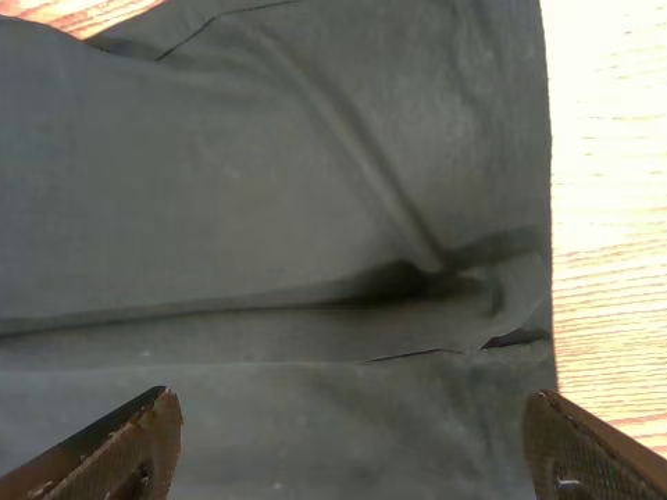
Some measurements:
Input: From where this photo was taken, how far away is point 642,272?
Output: about 22.0 cm
Input: Tell me the distance from the camera to point 257,324.
Output: about 26.2 cm
Input: In this picture, how far from the camera is point 153,418?
Output: about 8.5 cm
Input: what is distance of point 412,357 to the camera
Output: about 24.7 cm
